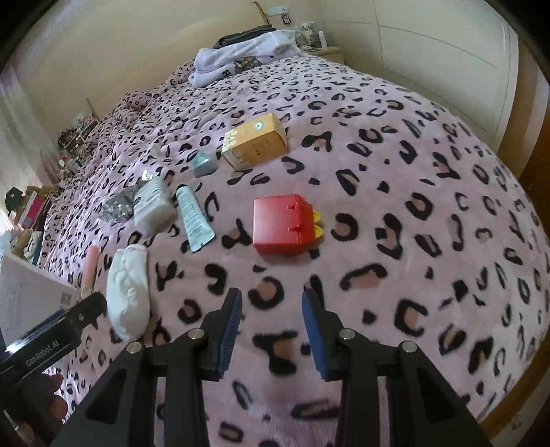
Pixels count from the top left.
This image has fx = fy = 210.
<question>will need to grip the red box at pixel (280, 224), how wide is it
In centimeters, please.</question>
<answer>6.4 centimeters</answer>
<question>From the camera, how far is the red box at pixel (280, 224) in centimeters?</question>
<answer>19.6 centimeters</answer>
